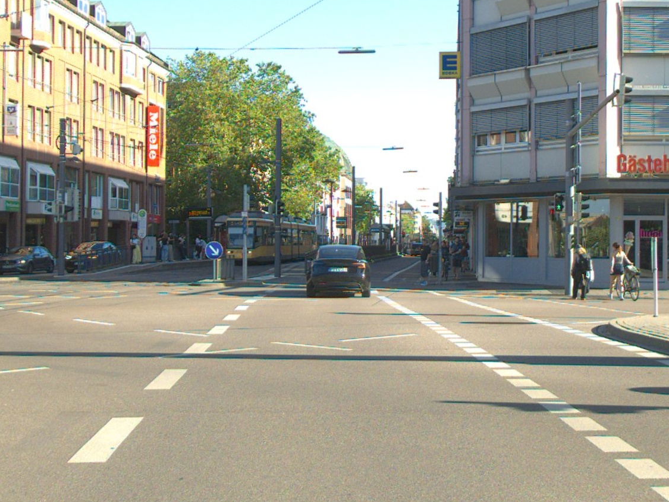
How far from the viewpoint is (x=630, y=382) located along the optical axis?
32.4 feet

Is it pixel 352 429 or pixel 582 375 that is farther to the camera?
pixel 582 375

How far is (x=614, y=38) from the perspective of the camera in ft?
111

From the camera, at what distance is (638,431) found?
7341 millimetres

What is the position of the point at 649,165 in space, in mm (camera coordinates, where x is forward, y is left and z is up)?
(33108, -10984, 2824)

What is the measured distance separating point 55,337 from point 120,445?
9.49 m

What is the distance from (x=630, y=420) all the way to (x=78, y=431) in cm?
443

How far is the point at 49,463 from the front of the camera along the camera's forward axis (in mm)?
6578

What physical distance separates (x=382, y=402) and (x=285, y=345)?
531cm

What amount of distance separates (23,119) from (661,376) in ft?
182

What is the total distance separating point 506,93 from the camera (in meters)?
37.3

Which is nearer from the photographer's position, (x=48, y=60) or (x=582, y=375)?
(x=582, y=375)

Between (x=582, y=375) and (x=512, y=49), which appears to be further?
(x=512, y=49)

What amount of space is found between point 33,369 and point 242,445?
201 inches

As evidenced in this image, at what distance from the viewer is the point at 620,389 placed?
930 centimetres

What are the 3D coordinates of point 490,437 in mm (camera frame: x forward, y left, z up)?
(7252, -1178, -1340)

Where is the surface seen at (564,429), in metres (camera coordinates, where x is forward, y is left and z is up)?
(7.47, -1.79, -1.32)

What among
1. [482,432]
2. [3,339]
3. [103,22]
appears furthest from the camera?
[103,22]

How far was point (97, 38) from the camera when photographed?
235 ft

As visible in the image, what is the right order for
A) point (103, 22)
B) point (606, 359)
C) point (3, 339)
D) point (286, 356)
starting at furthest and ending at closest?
point (103, 22) > point (3, 339) > point (286, 356) > point (606, 359)

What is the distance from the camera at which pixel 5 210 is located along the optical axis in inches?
2219

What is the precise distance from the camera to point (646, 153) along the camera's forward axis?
112ft

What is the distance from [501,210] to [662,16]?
45.6 feet
